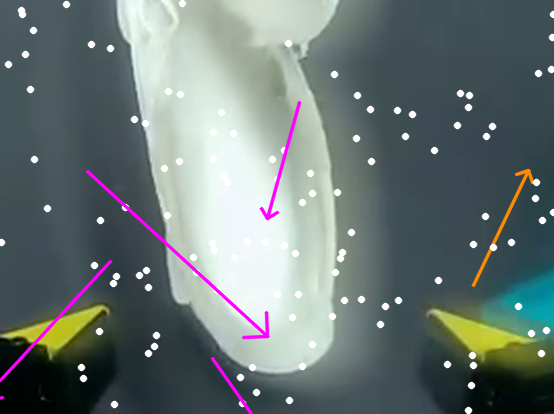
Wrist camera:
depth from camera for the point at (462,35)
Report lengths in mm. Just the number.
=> 285
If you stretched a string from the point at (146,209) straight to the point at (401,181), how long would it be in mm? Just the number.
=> 167
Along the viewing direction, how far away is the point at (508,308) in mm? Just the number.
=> 282
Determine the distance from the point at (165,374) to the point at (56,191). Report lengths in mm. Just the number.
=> 138
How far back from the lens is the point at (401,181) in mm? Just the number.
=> 285
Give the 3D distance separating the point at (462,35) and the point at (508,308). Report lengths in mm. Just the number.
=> 206
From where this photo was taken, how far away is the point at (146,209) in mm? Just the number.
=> 257
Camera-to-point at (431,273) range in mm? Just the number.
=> 296
